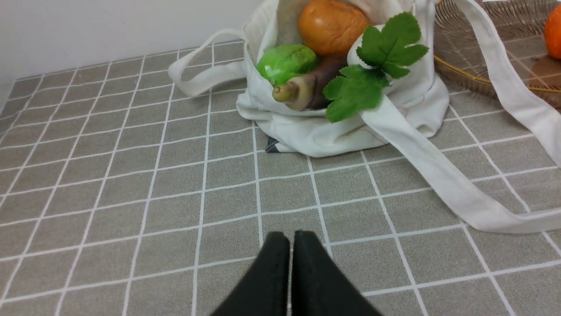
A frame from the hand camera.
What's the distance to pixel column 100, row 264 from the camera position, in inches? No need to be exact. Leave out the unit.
11

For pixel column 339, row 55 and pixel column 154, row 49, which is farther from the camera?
pixel column 154, row 49

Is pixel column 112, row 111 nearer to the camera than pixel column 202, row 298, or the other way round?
pixel column 202, row 298

